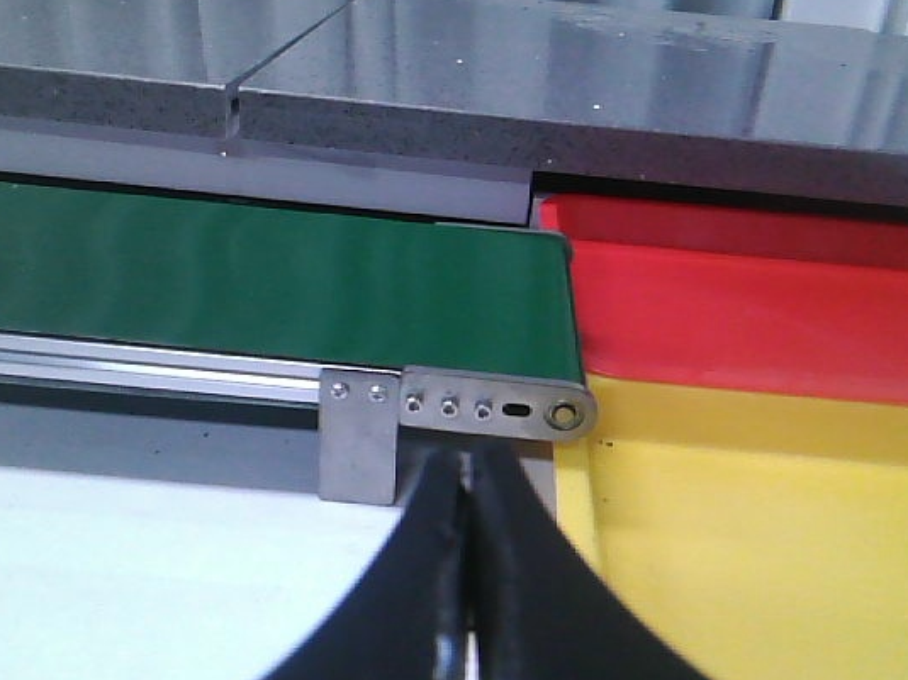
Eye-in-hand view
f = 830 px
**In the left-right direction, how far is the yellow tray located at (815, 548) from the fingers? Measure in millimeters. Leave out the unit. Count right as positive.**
+145

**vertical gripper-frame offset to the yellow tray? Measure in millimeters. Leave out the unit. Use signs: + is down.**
+162

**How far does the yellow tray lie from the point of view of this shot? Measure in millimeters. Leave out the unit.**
361

